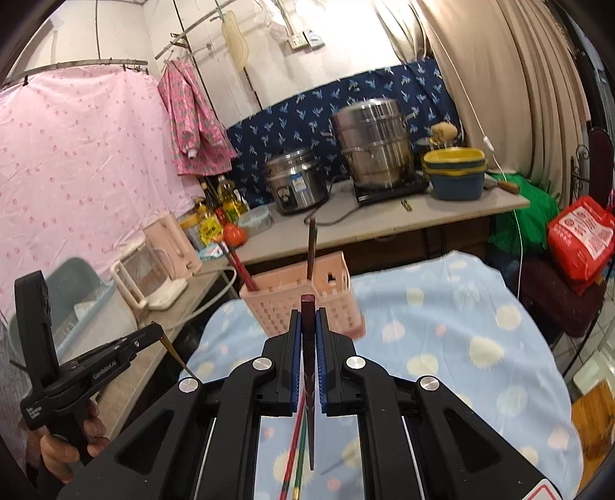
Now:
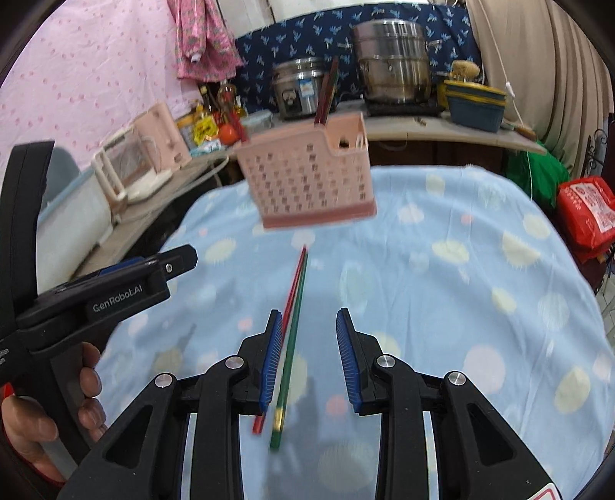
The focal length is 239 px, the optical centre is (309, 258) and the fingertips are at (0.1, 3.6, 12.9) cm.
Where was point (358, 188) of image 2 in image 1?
[346, 320]
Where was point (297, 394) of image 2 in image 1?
[307, 478]
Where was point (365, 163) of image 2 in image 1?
[350, 300]
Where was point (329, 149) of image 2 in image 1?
[317, 296]
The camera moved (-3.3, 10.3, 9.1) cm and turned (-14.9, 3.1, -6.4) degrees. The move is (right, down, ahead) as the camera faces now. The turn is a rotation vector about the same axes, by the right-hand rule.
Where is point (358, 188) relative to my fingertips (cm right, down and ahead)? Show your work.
Same point in image 1: (346, 320)
Lens distortion: too large to triangulate
Estimated depth ≈ 32.1 cm
Right of the camera ≈ 6.9 cm
Down from the camera ≈ -9.9 cm
Offset = (right, down, depth) - fingertips = (6.9, -9.9, 32.1) - (0.1, 3.6, 12.9) = (6.8, -13.5, 19.2) cm
Would the fingertips close on that exact spot? no
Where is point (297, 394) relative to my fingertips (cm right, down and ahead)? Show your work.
Same point in image 1: (307, 478)
Lens distortion: too large to triangulate
Estimated depth ≈ 18.9 cm
Right of the camera ≈ -1.1 cm
Down from the camera ≈ 12.2 cm
Offset = (right, down, depth) - fingertips = (-1.1, 12.2, 18.9) - (0.1, 3.6, 12.9) = (-1.2, 8.6, 6.0) cm
Would the fingertips close on that exact spot? no
